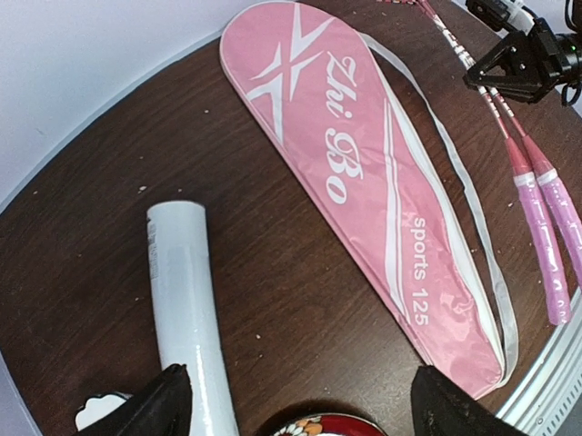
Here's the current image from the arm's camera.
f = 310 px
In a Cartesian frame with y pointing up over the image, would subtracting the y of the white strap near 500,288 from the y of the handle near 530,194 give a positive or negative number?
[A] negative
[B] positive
B
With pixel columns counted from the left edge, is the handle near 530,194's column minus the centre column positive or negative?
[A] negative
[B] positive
B
